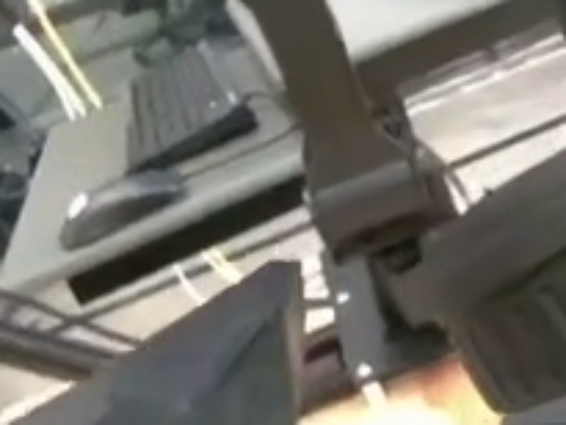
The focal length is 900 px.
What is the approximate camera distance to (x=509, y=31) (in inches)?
38.02

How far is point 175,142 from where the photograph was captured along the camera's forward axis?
1119mm

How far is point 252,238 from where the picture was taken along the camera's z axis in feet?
3.110

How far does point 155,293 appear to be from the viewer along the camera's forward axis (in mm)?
933

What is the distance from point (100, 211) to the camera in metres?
1.025

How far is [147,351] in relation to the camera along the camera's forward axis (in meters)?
0.084

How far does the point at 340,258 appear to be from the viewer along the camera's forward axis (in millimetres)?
598

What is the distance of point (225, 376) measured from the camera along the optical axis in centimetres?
8.1
